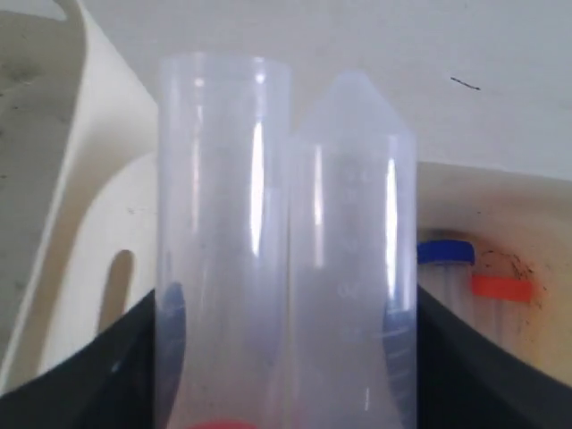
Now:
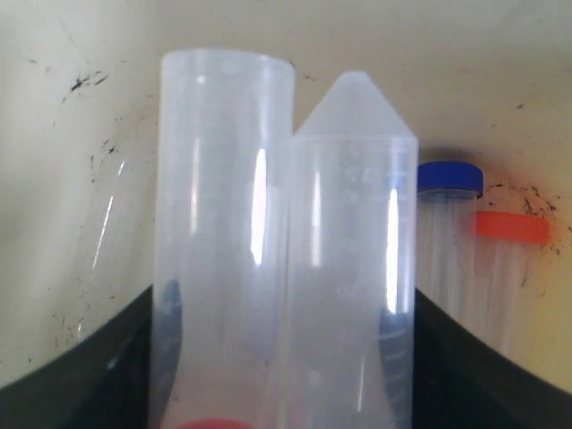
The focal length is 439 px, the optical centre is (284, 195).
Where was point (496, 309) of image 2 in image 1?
hidden
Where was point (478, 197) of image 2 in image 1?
[471, 265]
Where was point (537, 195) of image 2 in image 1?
[518, 261]
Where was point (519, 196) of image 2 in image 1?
[505, 262]
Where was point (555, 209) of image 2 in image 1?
[532, 272]
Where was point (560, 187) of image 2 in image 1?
[532, 257]
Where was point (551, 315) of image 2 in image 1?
[538, 357]
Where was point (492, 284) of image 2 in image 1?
[491, 332]
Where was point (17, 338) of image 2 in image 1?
hidden
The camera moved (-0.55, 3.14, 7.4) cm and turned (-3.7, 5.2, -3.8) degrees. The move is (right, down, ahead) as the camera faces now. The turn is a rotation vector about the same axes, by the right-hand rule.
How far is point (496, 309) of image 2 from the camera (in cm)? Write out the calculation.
Match in image 1: hidden, so can't triangulate
Depth ≈ 22.6 cm
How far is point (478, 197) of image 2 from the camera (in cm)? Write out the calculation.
Match in image 1: (471, 265)
Lens distortion: small
With the camera's turn undone = (471, 265) rotated by (3.7, -5.2, 3.8) degrees = (420, 245)
Disparity in x = 420 - 478 = -58 px
Pixels from centre = 420 - 284 = 136 px
Depth = (focal length * move right - pixels from centre * move ahead) / disparity = (439 * (-0.55) - 136 * 7.4) / (-58) = (-241.45 - 1006.4) / (-58) = -1247.85 / (-58) = 21.5 cm
